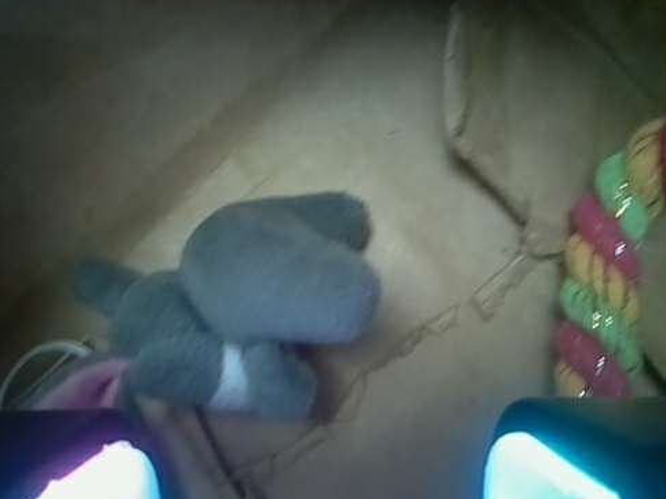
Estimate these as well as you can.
> Estimate the camera's range to the spot at x=221, y=361. Give it in centimeters.
9 centimetres
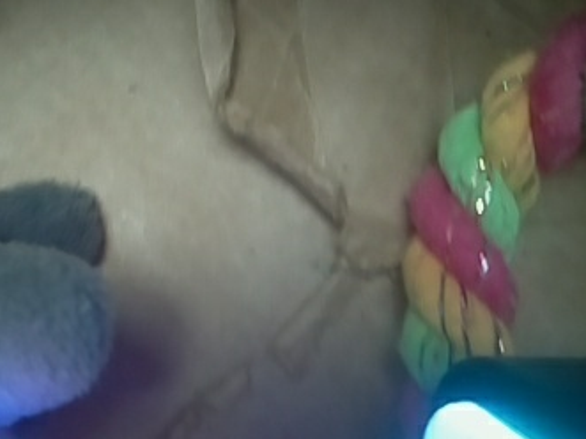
> Estimate the camera's range to the spot at x=25, y=0. Give it in centimeters.
10 centimetres
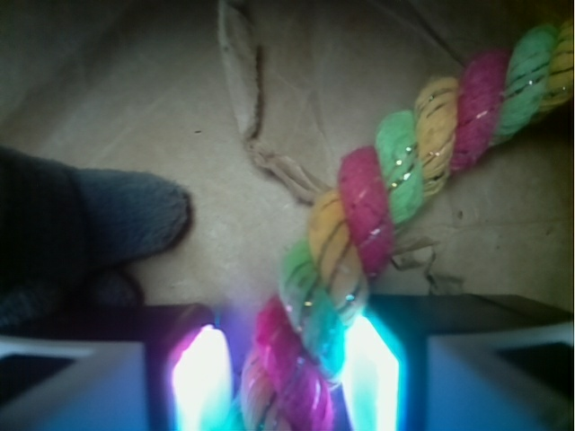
> Estimate the camera's range to the spot at x=193, y=28. Give it in centimeters.
7 centimetres
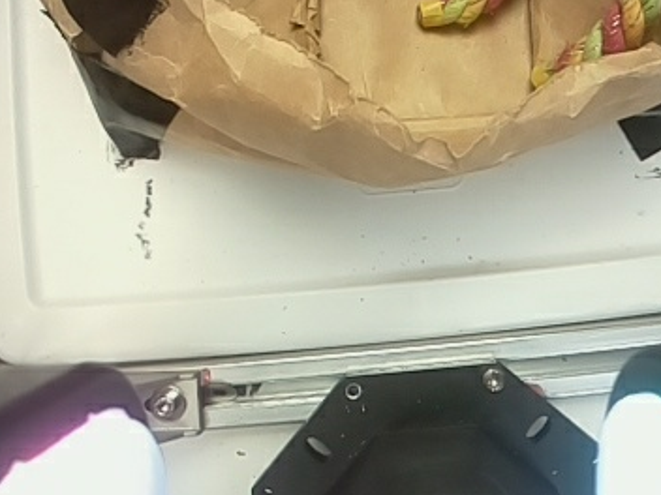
> Estimate the camera's range to the spot at x=215, y=107. Give it in centimeters.
18 centimetres
